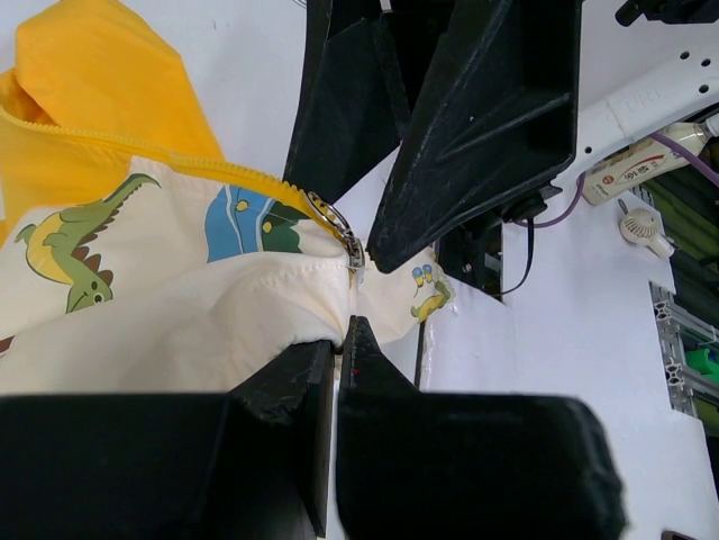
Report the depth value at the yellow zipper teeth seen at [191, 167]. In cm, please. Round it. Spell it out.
Eighteen centimetres

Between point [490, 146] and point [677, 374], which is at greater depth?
Point [677, 374]

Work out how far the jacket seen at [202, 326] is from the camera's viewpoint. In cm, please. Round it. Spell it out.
Fifteen centimetres

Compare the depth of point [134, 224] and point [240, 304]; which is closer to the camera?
Point [240, 304]

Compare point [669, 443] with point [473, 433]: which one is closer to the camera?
Point [473, 433]

